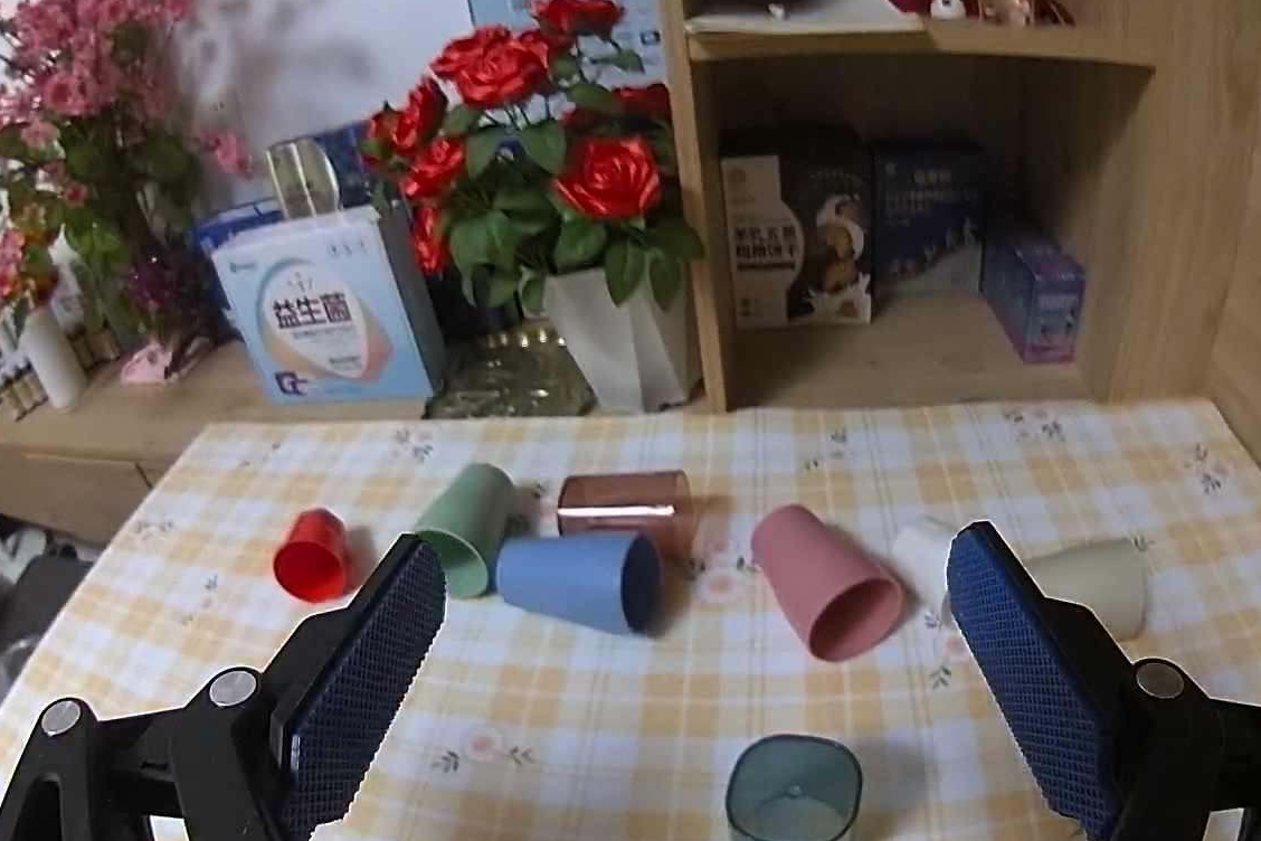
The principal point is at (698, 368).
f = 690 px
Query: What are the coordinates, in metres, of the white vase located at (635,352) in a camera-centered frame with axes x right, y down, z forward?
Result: (-0.053, -0.009, 0.674)
